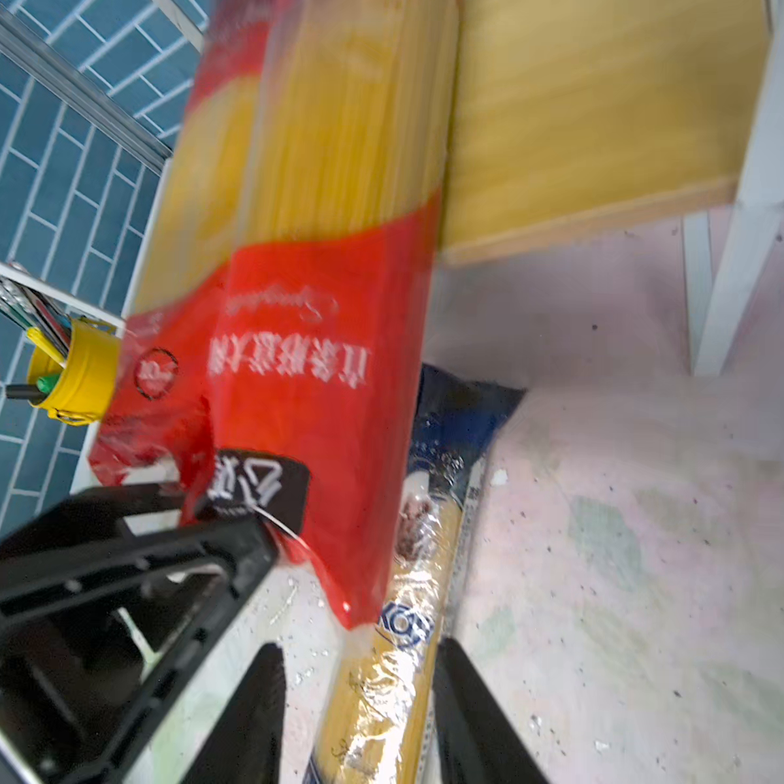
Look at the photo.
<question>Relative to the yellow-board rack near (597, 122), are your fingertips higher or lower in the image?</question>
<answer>lower</answer>
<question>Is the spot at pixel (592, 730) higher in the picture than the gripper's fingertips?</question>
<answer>no</answer>
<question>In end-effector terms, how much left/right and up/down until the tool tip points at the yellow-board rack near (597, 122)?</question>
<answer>right by 8.2 cm, then up by 10.0 cm</answer>
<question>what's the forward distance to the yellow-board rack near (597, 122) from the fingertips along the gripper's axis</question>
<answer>10.7 cm</answer>
